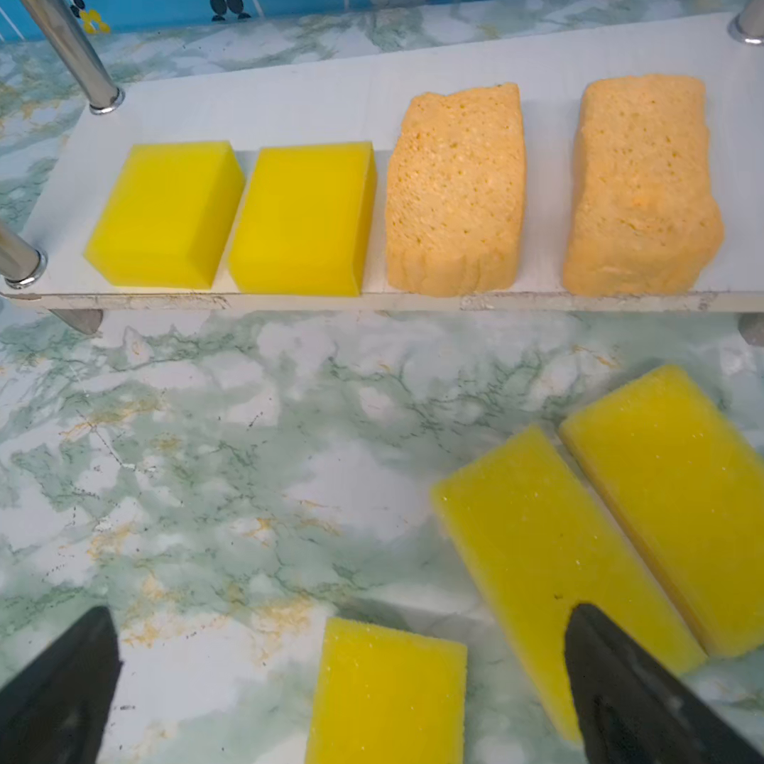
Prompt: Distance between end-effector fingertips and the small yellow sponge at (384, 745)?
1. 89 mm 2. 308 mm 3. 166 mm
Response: 3. 166 mm

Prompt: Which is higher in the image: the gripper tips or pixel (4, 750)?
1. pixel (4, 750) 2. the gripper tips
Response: 2. the gripper tips

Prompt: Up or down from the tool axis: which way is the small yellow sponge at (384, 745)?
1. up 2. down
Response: 2. down

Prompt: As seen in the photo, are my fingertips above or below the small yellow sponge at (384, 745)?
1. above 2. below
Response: 1. above

